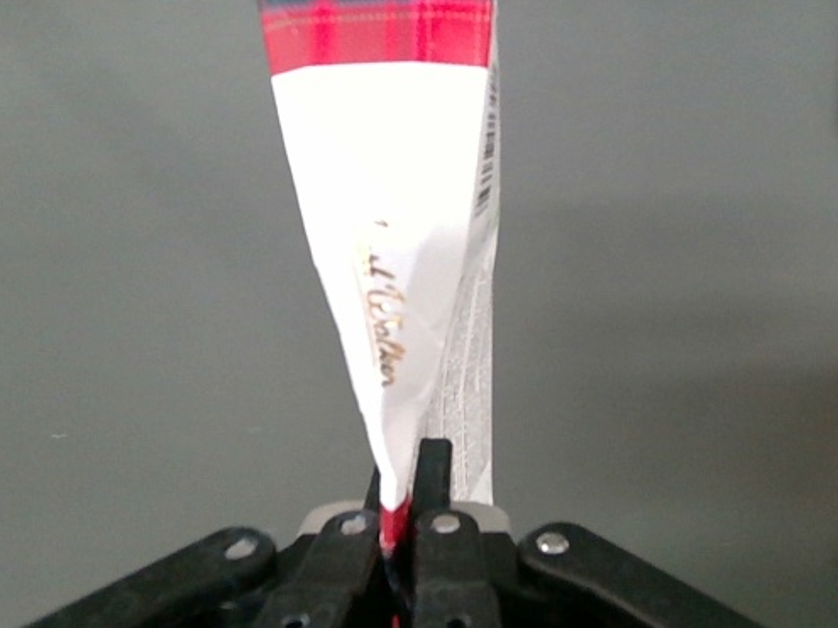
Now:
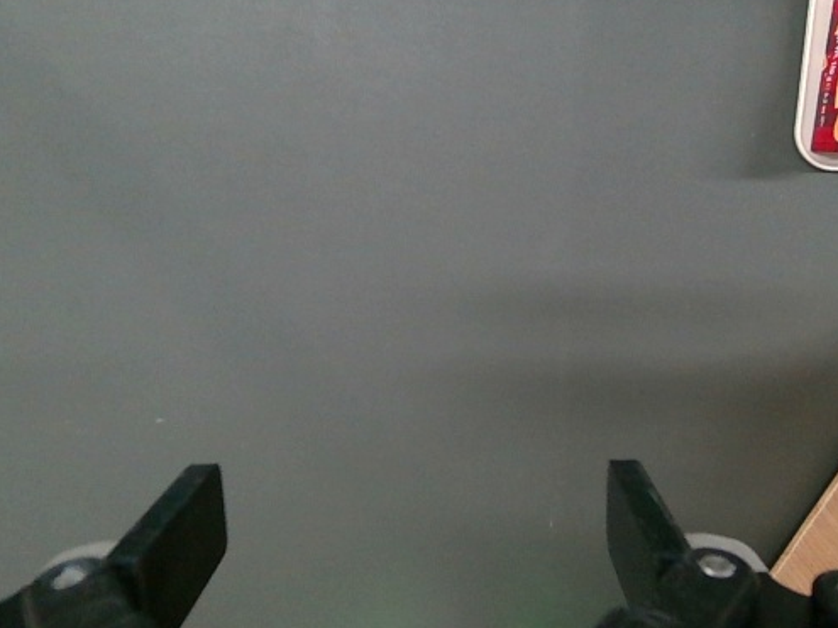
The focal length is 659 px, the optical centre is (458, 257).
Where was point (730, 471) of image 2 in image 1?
[809, 456]
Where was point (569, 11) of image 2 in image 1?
[623, 16]
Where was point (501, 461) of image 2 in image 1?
[580, 454]
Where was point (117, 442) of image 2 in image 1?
[213, 451]
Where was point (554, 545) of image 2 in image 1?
[636, 537]
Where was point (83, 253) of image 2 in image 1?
[177, 273]
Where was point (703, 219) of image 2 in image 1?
[766, 207]
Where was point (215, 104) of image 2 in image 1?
hidden
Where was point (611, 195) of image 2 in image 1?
[674, 189]
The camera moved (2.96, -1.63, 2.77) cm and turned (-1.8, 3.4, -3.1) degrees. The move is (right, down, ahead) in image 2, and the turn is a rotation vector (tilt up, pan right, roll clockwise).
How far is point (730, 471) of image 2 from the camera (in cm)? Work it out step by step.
Match in image 1: (809, 456)
Lens distortion: small
Corrected for the turn = (809, 456) rotated by (1.8, -3.4, 3.1) degrees = (747, 445)
Disparity in y = 445 − 471 = -26 px
Pixels from centre = 445 − 257 = 188 px
Depth = (focal length × move down − pixels from centre × move ahead) / disparity = (659 × (-1.63) − 188 × 2.77) / (-26) = (-1074.17 − 520.76) / (-26) = -1594.93 / (-26) = 61.3 cm
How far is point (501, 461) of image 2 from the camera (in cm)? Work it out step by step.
Match in image 1: (580, 454)
Lens distortion: small
Corrected for the turn = (580, 454) rotated by (1.8, -3.4, 3.1) degrees = (529, 435)
Disparity in x = 529 − 501 = 28 px
Pixels from centre = 529 − 458 = 71 px
Depth = (focal length × move right − pixels from centre × move ahead) / disparity = (659 × 2.96 − 71 × 2.77) / 28 = (1950.64 − 196.67) / 28 = 1753.97 / 28 = 62.6 cm
